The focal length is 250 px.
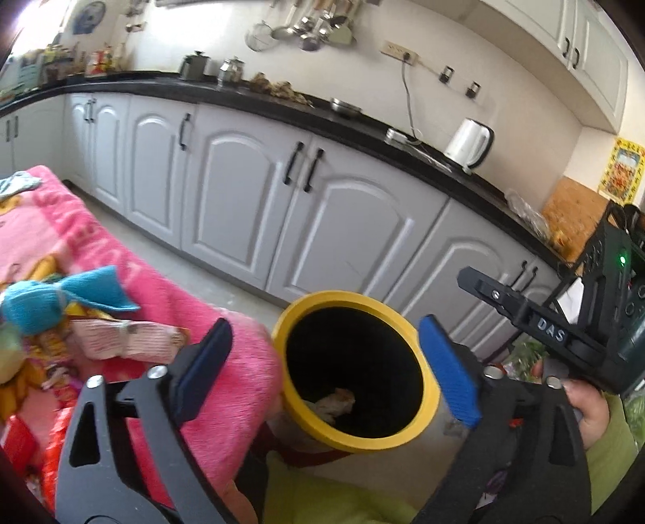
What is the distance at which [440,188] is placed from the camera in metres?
0.571

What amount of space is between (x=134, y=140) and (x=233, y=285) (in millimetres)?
746

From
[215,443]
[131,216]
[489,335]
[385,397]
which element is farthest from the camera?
[131,216]

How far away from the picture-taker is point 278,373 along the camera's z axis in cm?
23.2

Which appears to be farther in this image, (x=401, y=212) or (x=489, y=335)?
(x=489, y=335)

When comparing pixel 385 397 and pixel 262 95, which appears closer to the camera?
pixel 385 397

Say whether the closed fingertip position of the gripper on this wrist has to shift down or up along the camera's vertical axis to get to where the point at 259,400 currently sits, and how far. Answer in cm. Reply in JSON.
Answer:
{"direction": "down", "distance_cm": 9.7}

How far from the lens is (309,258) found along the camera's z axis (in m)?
0.792

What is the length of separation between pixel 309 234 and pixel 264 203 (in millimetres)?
167

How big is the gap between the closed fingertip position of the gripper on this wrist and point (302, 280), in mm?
719

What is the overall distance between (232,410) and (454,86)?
4.281 ft

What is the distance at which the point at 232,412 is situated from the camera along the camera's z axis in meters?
0.173

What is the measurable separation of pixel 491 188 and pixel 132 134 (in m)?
1.616

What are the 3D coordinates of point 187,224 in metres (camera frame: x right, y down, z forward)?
(-0.512, -0.121, 0.840)

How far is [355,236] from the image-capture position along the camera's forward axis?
2.337 feet

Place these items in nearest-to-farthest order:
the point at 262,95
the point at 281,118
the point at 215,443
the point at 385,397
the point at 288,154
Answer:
1. the point at 215,443
2. the point at 385,397
3. the point at 281,118
4. the point at 288,154
5. the point at 262,95

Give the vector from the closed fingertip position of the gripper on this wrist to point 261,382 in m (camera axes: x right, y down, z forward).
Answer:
(-0.058, 0.084, 0.078)

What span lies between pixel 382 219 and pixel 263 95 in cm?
61.4

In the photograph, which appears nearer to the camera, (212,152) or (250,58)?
(212,152)

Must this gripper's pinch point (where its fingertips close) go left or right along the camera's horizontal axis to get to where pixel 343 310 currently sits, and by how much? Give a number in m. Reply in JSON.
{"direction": "right", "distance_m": 0.037}

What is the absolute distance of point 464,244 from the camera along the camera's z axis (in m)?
0.642

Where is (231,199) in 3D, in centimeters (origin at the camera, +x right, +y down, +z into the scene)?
(-28.9, -18.2, 74.1)

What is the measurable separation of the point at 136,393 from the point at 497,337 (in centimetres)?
110.5

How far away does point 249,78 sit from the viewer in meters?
0.984

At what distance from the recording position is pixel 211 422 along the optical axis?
0.518 feet

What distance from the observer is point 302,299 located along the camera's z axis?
0.380 m

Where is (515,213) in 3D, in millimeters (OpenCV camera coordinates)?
(772, -171, 764)
